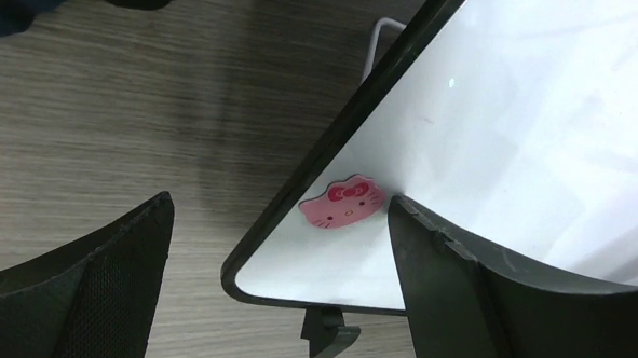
**Question:** I'm aiming for the small black clip: left or right from here?
**Answer:** right

**Question:** In this picture, the pink sticker is left of the gripper or right?
**Answer:** right

